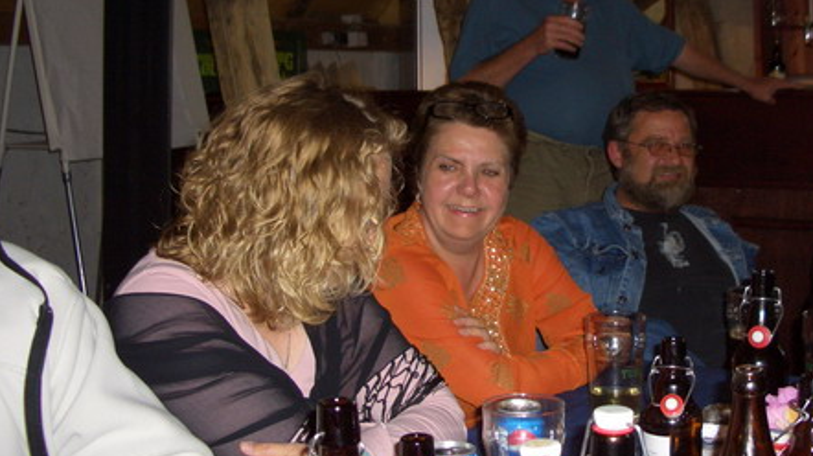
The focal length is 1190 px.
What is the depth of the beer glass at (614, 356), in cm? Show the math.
Opposite edges: (615, 314), (613, 404)
Real span ≈ 12.4 cm
Apparent span = √((615 − 613)² + (404 − 314)²) = 90 px
Depth = focal length × real span / apparent span = 1190 × 12.4 / 90 = 164.0 cm
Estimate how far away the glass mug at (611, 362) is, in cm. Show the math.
Opposite edges: (615, 314), (613, 404)
Real span ≈ 12.4 cm
Apparent span = √((615 − 613)² + (404 − 314)²) = 90 px
Depth = focal length × real span / apparent span = 1190 × 12.4 / 90 = 164.0 cm
